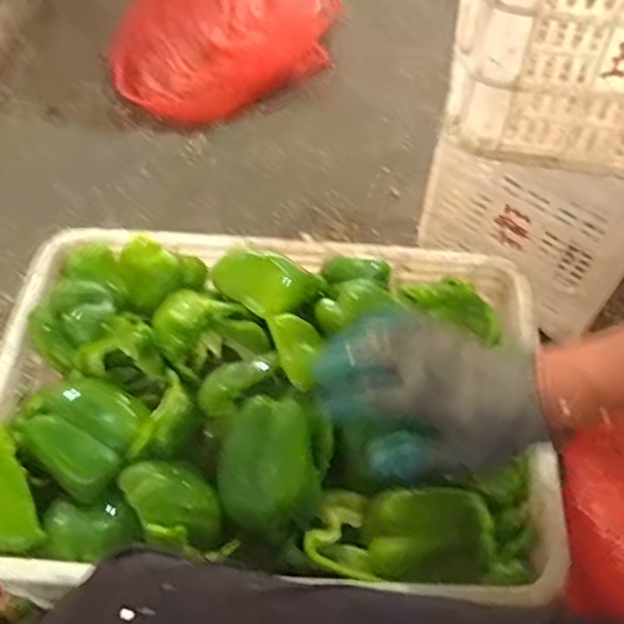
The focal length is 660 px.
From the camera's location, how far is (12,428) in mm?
616

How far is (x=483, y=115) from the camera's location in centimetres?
66.6

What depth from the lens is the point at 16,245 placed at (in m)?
1.057

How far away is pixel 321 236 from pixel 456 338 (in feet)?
1.908

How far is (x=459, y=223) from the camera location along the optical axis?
929 mm

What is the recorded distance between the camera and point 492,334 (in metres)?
0.654

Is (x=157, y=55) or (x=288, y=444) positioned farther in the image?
(x=157, y=55)

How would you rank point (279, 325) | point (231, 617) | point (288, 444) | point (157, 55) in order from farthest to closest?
1. point (157, 55)
2. point (279, 325)
3. point (288, 444)
4. point (231, 617)

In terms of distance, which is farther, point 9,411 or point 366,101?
point 366,101

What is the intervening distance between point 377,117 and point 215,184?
0.340 metres

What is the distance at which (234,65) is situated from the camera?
1.198 m

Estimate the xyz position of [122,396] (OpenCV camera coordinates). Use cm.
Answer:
(-17.3, 7.8, 61.5)

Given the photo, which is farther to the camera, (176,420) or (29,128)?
(29,128)

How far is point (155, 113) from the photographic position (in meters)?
1.198

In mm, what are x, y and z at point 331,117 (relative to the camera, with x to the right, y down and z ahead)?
(38, -365, 1239)

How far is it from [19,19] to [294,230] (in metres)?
0.764

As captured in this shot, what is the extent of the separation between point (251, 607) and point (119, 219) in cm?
83.5

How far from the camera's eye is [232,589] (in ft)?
1.190

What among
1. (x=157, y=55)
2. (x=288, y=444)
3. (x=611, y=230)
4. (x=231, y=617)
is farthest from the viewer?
(x=157, y=55)

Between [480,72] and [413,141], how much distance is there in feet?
1.803

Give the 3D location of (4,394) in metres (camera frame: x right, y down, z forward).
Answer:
(-0.282, 0.076, 0.621)

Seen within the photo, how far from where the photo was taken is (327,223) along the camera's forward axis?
108.8 centimetres

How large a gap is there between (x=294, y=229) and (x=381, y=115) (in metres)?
0.325
